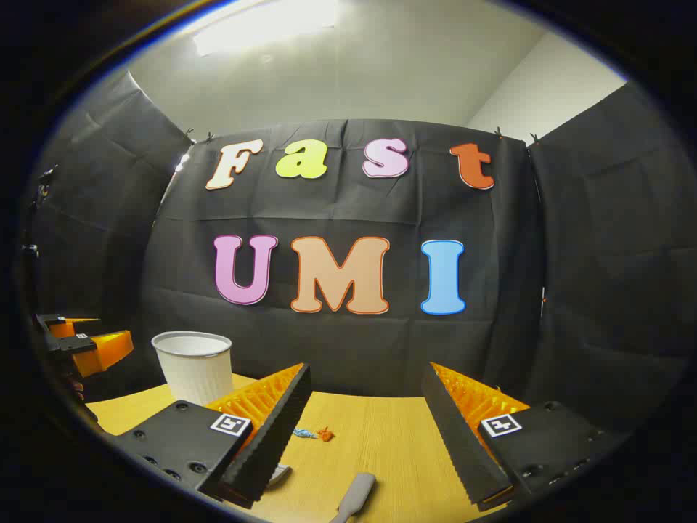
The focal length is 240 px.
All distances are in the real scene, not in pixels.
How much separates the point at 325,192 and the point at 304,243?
24.3cm

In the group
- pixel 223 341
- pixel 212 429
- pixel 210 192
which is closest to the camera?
pixel 212 429

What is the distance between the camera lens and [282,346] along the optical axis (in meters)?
0.720

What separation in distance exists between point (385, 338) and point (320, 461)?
46.6cm

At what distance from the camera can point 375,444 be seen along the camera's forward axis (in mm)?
362

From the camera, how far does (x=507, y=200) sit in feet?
2.536

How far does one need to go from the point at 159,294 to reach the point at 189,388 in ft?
2.400

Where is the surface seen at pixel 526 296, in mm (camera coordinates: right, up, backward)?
(648, -125, -693)

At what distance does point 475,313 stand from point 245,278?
2.644 feet

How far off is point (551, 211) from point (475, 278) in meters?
0.507

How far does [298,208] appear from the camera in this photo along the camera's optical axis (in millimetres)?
848

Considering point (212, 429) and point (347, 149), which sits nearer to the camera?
point (212, 429)

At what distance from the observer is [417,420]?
1.482 feet

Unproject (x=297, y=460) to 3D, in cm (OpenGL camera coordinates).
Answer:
(-11.0, -42.5, -29.3)

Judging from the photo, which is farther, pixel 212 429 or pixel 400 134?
pixel 400 134

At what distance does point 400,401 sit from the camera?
1.867 ft

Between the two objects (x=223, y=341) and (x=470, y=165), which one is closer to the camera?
(x=223, y=341)

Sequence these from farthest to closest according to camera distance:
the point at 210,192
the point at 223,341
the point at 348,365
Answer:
the point at 210,192 > the point at 348,365 > the point at 223,341

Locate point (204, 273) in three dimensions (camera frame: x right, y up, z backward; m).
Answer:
(-0.570, -0.038, -0.823)

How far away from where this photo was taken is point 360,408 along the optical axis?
53.4 centimetres

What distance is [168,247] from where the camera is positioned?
0.880 meters

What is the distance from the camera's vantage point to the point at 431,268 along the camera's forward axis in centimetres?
74.0

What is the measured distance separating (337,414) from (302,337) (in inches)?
11.96
